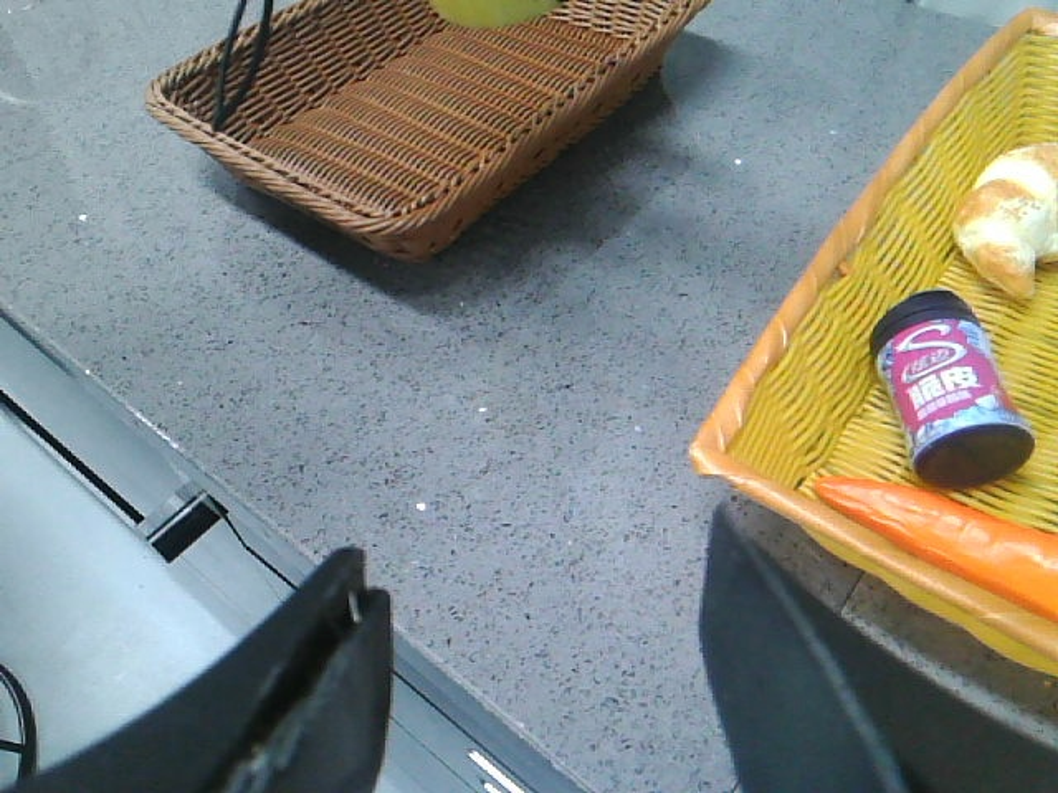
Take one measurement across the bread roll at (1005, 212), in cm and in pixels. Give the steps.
Physical span ≈ 7.6 cm
Edge pixels: (1005, 154), (1005, 291)
Apparent span = 291 − 154 = 137 px
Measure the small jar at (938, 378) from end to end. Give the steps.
Physical span ≈ 8.7 cm
Edge pixels: (902, 301), (988, 482)
Apparent span = √((988 − 902)² + (482 − 301)²) = 200 px
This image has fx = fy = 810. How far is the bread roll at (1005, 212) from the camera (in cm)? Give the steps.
Depth = focal length × physical span ÷ apparent span = 810 × 7.6 ÷ 137 = 44.9 cm
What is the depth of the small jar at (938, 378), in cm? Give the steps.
Depth = focal length × physical span ÷ apparent span = 810 × 8.7 ÷ 200 = 35.2 cm
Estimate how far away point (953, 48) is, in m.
0.61
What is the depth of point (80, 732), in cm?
114.3
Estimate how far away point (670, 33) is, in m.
0.54
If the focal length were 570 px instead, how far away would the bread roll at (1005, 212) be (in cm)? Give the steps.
Depth = focal length × physical span ÷ apparent span = 570 × 7.6 ÷ 137 = 31.6 cm
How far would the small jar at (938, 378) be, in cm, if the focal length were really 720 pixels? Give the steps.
Depth = focal length × physical span ÷ apparent span = 720 × 8.7 ÷ 200 = 31.3 cm
